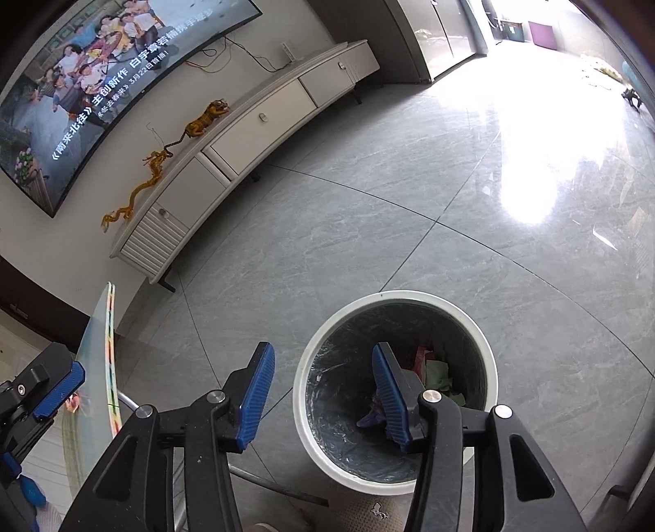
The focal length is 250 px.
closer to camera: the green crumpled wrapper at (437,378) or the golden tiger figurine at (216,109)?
green crumpled wrapper

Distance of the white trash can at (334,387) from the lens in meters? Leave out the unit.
0.354

